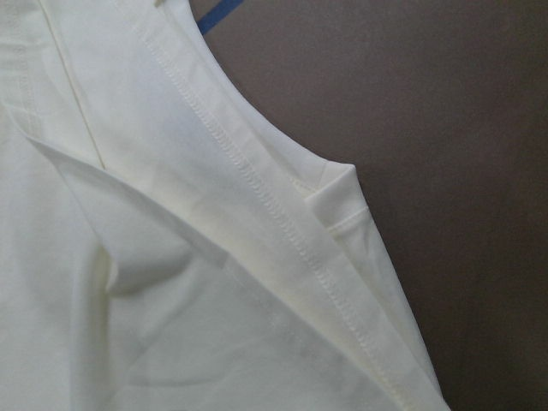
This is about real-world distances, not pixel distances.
1. How far is point <430, 124> to point <423, 201>?
39mm
2. From where this photo was taken, how far away is point <12, 317>?
264mm
3. What's the z-distance of point <423, 201> from the camera?
199mm
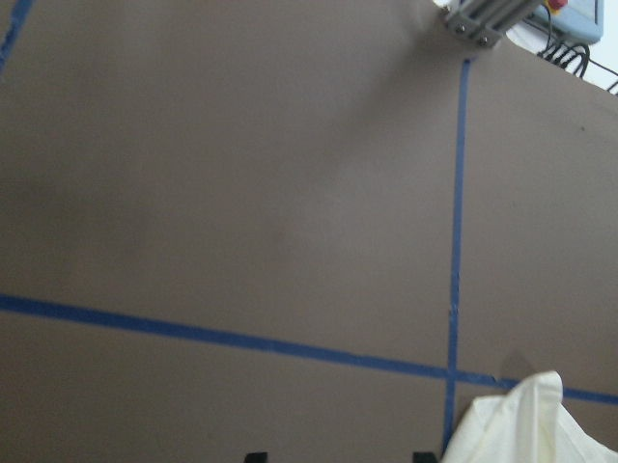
4. How far is point <503, 186> to point <547, 266>?
93mm
5. From where this photo was taken, how far away is point <448, 35>?
489mm
6. What's the z-distance of point <295, 122> from the camera?
385mm
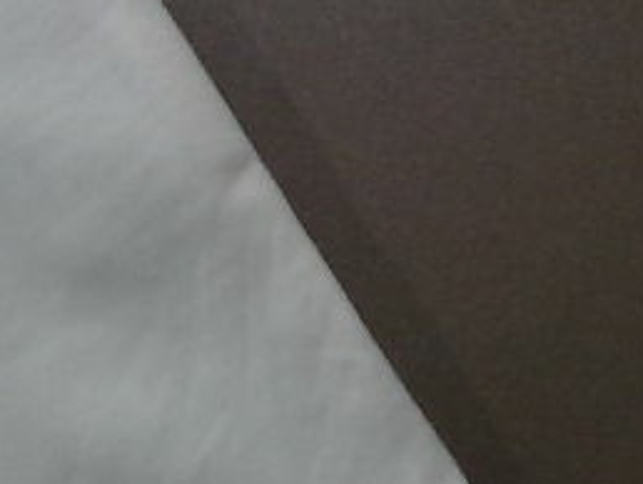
7. How far is point <195, 298> to point <105, 345>?
15mm
8. From where this photo was taken, how far away is point <16, 293>?
179mm
9. What's the z-distance of point <375, 295> from the camera?
177mm
